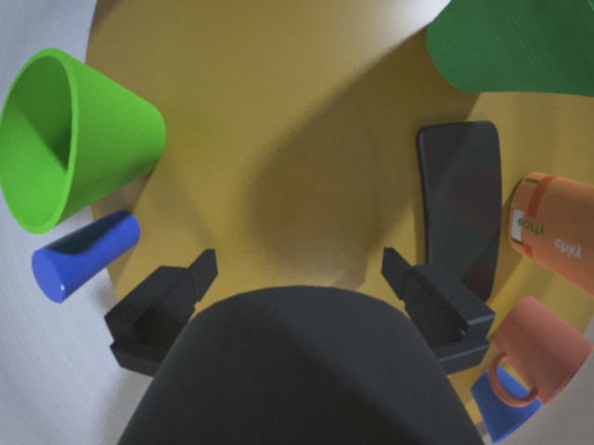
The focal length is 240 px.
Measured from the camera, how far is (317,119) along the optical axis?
0.121 meters

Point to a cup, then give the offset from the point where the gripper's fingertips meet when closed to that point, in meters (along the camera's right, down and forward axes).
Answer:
(97,146), offset (-0.066, -0.048, -0.079)

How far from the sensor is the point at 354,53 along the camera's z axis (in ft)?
0.363

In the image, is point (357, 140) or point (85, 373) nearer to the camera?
point (357, 140)

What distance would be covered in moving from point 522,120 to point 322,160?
0.595 feet

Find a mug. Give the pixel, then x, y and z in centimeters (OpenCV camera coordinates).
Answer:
(523,346), at (23.1, 12.6, 14.1)

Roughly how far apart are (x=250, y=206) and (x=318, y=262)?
5.4 centimetres

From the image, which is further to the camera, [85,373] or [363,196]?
[85,373]

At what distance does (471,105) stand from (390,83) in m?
0.066

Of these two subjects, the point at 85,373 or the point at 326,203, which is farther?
the point at 85,373

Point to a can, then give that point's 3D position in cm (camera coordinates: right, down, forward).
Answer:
(550, 226), at (17.5, 0.3, 9.8)

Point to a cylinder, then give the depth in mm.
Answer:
(83,254), 80 mm

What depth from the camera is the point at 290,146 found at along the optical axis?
125mm

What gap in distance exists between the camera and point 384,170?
131 mm

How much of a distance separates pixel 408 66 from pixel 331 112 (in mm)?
61

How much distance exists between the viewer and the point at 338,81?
116 mm

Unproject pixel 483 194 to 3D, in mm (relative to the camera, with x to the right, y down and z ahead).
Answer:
(129, -20, 130)

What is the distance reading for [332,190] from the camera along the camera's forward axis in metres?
0.133

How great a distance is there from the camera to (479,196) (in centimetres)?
13.0

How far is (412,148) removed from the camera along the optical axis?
128 mm

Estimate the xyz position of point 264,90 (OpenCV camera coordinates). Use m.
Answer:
(-0.018, -0.072, 0.115)

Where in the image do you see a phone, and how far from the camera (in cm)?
[462,199], 13.0 cm
